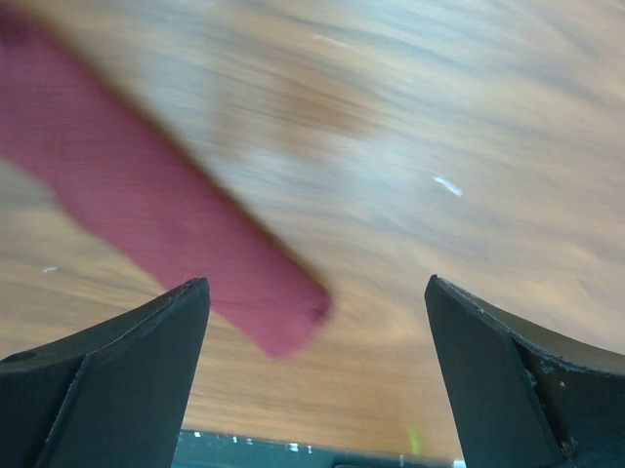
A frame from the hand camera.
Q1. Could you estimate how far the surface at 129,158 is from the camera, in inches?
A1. 7.3 in

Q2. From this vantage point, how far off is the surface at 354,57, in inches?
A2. 7.4 in

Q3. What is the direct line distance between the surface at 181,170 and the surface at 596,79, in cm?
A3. 22.3 cm

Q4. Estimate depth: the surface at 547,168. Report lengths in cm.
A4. 22.6 cm

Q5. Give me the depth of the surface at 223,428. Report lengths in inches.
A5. 13.6 in

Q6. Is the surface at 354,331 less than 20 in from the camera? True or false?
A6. true

